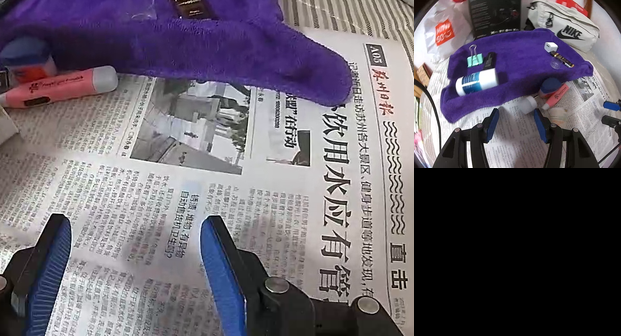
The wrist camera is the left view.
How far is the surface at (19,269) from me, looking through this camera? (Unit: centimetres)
About 7.7 centimetres.
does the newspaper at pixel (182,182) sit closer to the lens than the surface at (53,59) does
Yes.
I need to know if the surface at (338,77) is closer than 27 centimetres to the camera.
Yes.
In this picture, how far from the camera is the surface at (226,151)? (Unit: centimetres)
About 17.2 centimetres.
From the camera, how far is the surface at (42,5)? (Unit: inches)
About 9.5 inches.
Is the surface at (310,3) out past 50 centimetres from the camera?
No.
